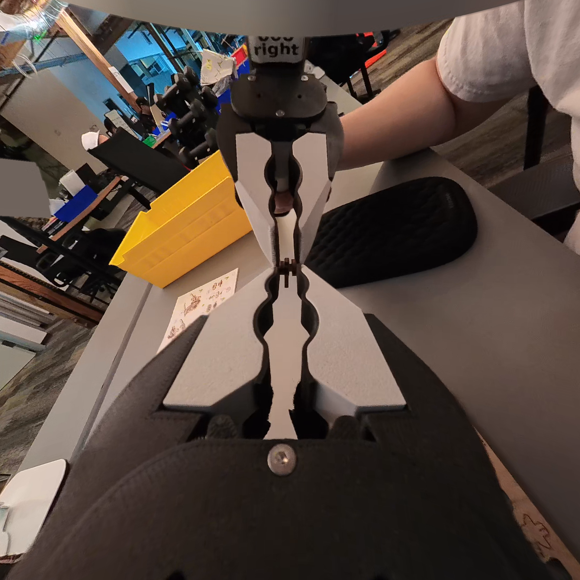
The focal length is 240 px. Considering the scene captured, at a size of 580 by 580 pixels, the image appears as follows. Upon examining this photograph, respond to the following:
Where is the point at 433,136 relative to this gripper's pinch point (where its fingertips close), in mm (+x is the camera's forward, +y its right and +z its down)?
(157, 182, -181)

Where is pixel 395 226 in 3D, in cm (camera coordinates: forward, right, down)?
(25.4, 11.0, -6.6)

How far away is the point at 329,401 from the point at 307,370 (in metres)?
0.01

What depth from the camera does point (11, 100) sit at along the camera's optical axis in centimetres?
499.1

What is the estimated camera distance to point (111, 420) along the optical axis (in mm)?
61

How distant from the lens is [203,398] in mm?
66

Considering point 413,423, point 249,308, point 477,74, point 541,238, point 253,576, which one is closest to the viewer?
point 253,576

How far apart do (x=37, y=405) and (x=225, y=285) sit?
124.76 inches

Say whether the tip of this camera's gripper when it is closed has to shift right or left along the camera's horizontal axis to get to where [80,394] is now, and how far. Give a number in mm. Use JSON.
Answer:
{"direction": "left", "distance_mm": 372}

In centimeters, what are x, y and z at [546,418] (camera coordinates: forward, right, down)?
(13.8, 14.5, 7.3)

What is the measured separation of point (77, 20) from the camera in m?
4.36

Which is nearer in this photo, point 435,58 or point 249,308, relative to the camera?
point 249,308

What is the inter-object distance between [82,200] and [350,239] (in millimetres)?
2411

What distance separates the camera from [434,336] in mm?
192

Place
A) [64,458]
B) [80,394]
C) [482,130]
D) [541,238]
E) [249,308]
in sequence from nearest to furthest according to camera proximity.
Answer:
[249,308], [541,238], [64,458], [80,394], [482,130]

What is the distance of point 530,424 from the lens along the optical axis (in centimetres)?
14.0

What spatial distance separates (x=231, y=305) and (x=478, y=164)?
161.8cm

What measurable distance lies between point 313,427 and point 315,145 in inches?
8.56

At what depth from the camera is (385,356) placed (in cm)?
7.8

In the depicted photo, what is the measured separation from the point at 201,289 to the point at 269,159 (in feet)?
1.01

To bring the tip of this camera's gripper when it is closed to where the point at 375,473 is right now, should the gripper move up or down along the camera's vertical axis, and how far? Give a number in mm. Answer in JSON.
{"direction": "down", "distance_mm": 50}

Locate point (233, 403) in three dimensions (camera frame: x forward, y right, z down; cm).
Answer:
(6.6, -1.5, 3.1)

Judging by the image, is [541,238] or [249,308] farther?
[541,238]

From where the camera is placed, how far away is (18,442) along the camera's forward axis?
2056 millimetres

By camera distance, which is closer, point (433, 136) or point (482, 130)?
point (433, 136)

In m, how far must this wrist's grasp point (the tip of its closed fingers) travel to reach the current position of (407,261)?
0.13

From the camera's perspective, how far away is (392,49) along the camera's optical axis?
9.128 feet
